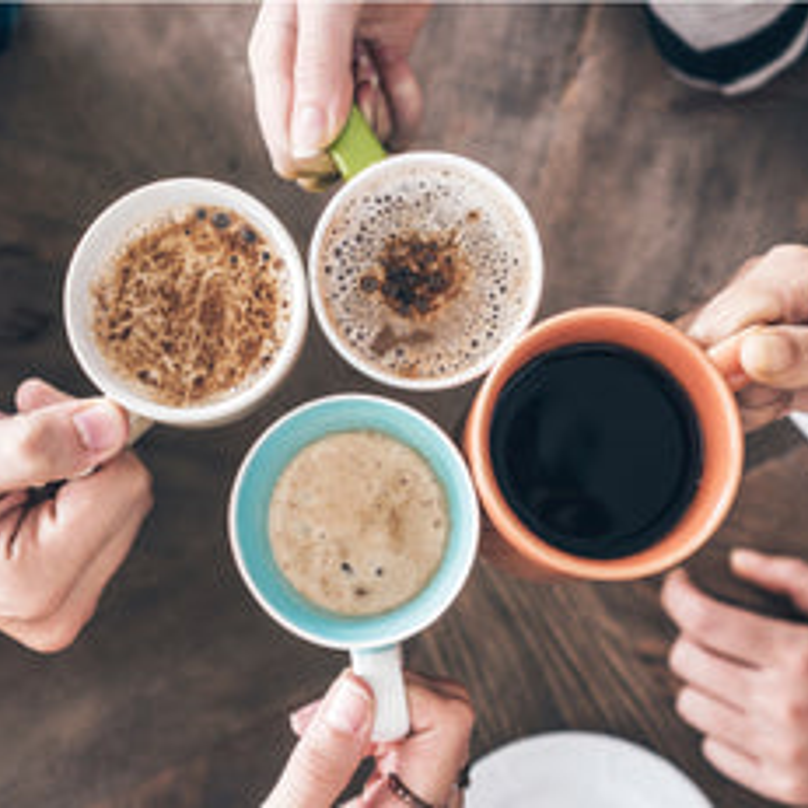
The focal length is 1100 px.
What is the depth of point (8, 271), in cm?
46.6
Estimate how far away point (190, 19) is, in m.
0.48
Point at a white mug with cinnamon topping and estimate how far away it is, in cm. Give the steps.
Location: (187, 302)
Edges: (173, 424), (201, 180)
Apparent size = sqrt((201 - 173)^2 + (424 - 180)^2) = 246 px
Real size ≈ 8.6 cm
Distance = focal length * real size / apparent size = 1100 * 8.6 / 246 = 38.5 cm
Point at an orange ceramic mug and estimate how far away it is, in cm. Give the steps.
Location: (701, 431)
Edges: (480, 547), (711, 365)
Apparent size = sqrt((711 - 480)^2 + (547 - 365)^2) = 294 px
Real size ≈ 9.5 cm
Distance = focal length * real size / apparent size = 1100 * 9.5 / 294 = 35.5 cm
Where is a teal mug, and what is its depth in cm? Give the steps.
Location: (355, 627)
Edges: (323, 400), (393, 739)
Apparent size = sqrt((393 - 323)^2 + (739 - 400)^2) = 346 px
Real size ≈ 11.7 cm
Distance = focal length * real size / apparent size = 1100 * 11.7 / 346 = 37.2 cm
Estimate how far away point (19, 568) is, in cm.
37.9
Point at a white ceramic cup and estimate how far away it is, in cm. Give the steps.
Location: (131, 229)
Edges: (152, 183), (208, 424)
Apparent size = sqrt((208 - 152)^2 + (424 - 183)^2) = 247 px
Real size ≈ 8.6 cm
Distance = focal length * real size / apparent size = 1100 * 8.6 / 247 = 38.3 cm
